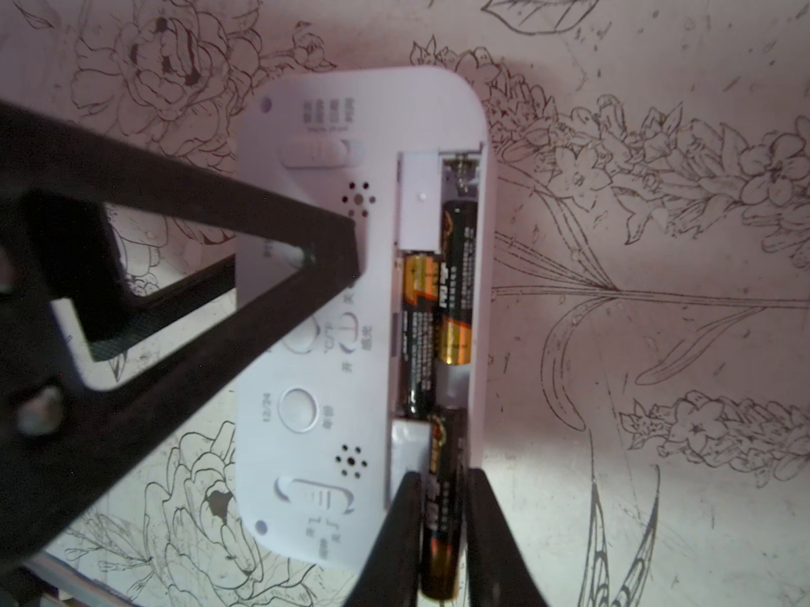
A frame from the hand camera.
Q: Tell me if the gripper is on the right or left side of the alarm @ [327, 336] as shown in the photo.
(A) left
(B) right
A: B
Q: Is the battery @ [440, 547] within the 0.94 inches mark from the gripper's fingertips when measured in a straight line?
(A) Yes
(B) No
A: A
